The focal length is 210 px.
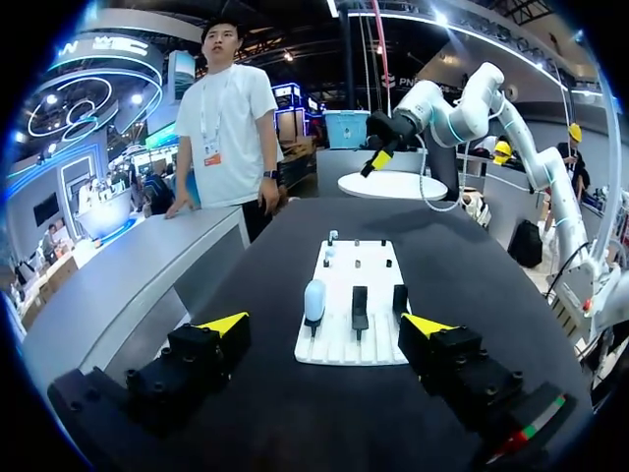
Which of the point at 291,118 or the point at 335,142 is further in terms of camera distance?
the point at 291,118

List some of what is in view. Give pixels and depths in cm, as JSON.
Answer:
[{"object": "case", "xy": [314, 298], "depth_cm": 24.7}, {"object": "board", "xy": [373, 280], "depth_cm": 34.3}]

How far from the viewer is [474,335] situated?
0.198 ft

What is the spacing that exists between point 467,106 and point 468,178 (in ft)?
7.453

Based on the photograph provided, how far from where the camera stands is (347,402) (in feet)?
0.537

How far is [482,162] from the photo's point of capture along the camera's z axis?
2043 millimetres

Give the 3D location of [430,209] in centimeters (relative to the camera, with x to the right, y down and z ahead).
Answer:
(37.4, -10.8, 65.1)

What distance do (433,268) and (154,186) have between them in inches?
127.54

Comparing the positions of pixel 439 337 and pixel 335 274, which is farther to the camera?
pixel 335 274

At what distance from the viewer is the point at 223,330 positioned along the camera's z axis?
79 mm

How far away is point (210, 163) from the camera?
0.739 meters

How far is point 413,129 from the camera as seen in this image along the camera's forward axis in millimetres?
426

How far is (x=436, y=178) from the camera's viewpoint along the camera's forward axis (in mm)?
1247

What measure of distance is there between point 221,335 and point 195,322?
0.264 m

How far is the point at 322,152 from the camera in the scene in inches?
58.77

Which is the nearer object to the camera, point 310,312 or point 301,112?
point 310,312

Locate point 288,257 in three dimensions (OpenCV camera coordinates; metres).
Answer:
(-0.076, 0.035, 0.439)

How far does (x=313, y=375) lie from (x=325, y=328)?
0.069m
